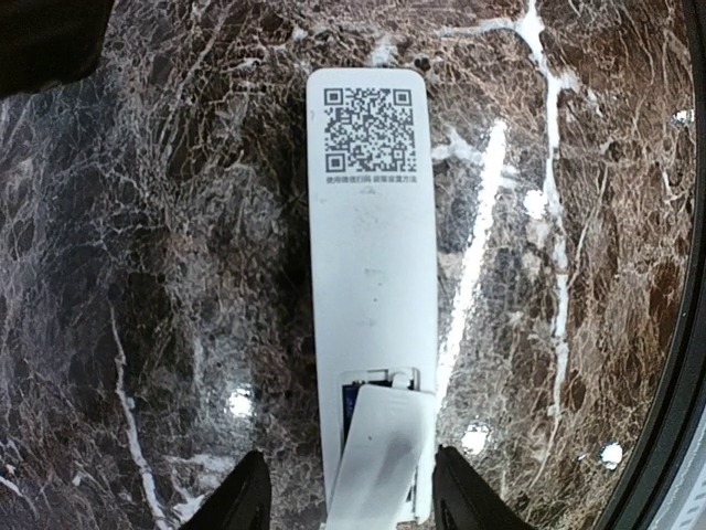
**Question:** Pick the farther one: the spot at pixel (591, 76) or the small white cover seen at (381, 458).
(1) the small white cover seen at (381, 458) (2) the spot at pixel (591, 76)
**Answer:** 2

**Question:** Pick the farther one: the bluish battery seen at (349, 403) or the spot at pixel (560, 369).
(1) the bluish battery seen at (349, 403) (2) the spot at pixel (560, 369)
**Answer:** 2

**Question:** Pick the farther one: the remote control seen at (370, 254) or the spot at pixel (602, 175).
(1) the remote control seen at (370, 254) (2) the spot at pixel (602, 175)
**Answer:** 2

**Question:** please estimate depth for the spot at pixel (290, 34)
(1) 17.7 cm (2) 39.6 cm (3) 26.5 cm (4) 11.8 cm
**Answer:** 4

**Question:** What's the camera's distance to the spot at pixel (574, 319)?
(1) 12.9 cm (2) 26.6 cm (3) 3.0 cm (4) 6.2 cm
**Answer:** 1

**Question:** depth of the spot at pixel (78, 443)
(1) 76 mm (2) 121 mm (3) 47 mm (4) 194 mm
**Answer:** 2

